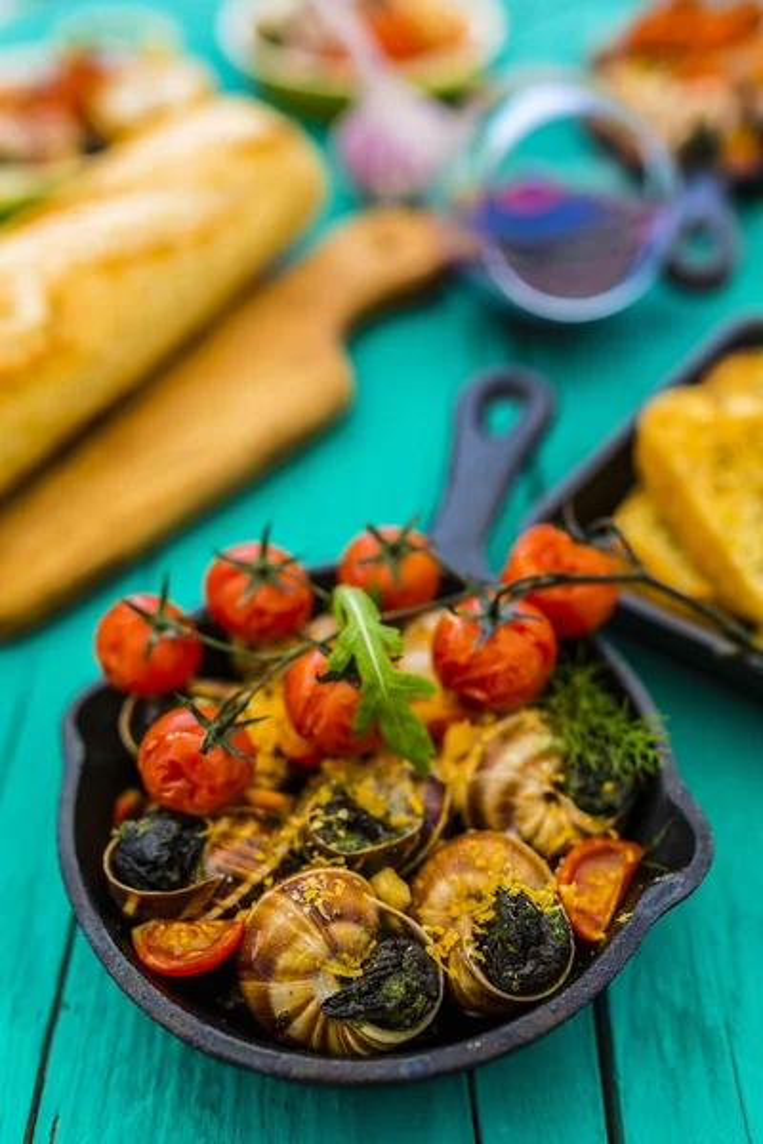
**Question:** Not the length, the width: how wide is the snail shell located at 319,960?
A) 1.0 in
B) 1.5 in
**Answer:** B

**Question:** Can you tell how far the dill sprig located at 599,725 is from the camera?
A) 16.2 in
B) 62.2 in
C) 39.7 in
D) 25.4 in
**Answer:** A

